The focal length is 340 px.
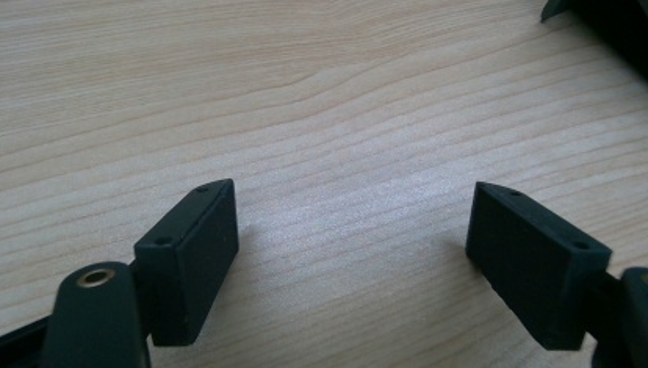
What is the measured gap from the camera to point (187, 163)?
12.0 centimetres

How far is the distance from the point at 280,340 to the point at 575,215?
10.3cm

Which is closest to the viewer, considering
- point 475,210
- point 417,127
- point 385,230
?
point 475,210

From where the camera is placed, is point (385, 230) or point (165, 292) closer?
point (165, 292)

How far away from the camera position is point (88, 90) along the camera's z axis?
0.444ft

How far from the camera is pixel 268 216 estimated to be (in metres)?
0.111

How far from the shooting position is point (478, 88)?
0.140 meters

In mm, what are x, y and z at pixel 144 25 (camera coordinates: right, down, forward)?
(-83, -73, 155)

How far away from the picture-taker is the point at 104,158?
12.0 cm

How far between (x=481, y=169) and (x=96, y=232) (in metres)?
0.131

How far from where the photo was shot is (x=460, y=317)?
98 mm

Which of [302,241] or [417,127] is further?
[417,127]

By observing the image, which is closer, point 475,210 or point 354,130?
point 475,210

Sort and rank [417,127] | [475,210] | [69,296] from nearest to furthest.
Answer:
[69,296] → [475,210] → [417,127]

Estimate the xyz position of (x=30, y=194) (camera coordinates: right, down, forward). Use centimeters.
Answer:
(-9.9, 0.4, 11.3)

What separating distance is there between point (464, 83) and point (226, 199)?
0.110 metres

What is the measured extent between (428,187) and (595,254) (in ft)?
0.197

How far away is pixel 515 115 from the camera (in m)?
0.133

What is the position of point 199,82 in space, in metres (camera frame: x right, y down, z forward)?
(-0.051, -0.042, 0.138)

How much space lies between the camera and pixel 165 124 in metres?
0.128

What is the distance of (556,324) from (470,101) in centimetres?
9.5

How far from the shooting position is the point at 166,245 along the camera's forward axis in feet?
0.200

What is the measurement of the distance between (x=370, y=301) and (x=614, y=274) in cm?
7.4
